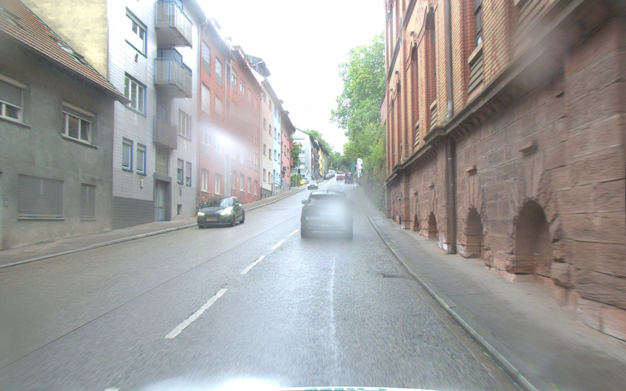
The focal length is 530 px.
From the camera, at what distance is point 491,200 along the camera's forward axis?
396 inches

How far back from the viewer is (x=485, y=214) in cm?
1033

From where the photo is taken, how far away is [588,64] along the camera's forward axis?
5.64 meters

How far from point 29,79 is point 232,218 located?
11.1m

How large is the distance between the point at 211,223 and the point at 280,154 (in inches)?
1933

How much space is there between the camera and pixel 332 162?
17373 mm

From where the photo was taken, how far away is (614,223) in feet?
17.1

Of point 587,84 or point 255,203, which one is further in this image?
point 255,203

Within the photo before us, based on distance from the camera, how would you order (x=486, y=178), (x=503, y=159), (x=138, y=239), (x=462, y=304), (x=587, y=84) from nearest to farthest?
(x=587, y=84) → (x=462, y=304) → (x=503, y=159) → (x=486, y=178) → (x=138, y=239)

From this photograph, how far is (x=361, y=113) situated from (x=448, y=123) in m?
65.4

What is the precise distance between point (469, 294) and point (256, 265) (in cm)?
502

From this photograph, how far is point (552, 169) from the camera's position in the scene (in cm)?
718

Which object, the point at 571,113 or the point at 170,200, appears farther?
the point at 170,200

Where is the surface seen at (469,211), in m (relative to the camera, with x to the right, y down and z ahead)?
(3.33, 0.39, 11.55)

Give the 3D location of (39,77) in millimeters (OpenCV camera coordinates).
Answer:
(-8603, -3383, 16281)

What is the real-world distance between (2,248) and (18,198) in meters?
1.48

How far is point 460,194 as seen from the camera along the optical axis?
41.0 feet

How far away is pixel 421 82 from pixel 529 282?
10887 mm

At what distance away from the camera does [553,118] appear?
23.5 feet

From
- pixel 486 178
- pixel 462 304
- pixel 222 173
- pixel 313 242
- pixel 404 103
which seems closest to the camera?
pixel 462 304

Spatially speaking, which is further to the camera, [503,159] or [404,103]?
[404,103]

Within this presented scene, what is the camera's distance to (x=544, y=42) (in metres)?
6.23

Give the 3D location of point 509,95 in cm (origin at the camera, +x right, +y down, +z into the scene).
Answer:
(310, -149, 854)
